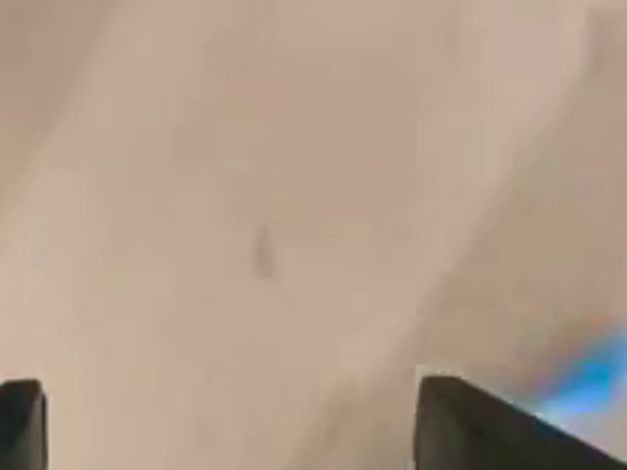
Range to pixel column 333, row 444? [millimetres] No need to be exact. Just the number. 233
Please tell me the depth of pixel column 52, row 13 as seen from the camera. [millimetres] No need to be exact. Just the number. 209
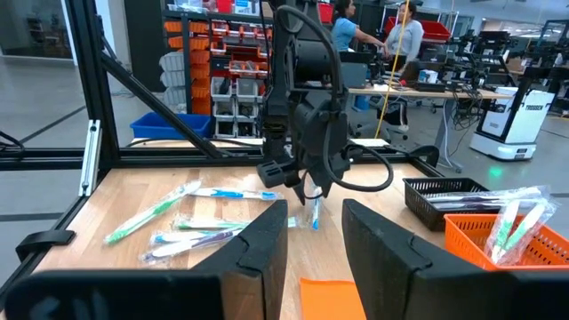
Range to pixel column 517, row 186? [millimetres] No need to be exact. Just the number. 2621
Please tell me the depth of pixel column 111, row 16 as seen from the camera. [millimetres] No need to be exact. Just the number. 4100
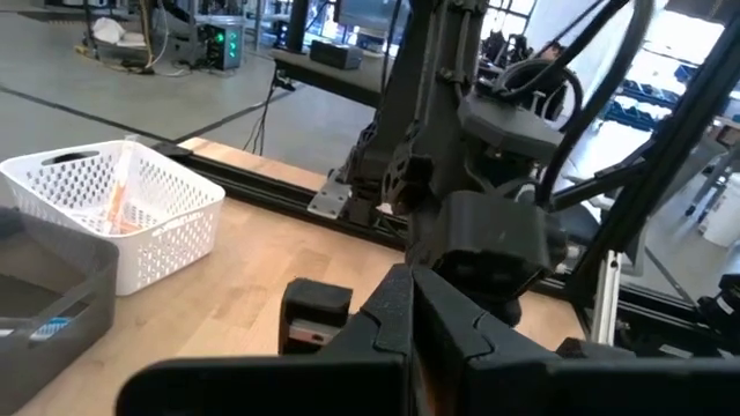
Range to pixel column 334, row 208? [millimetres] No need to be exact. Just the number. 611
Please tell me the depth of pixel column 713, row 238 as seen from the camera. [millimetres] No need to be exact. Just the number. 3306
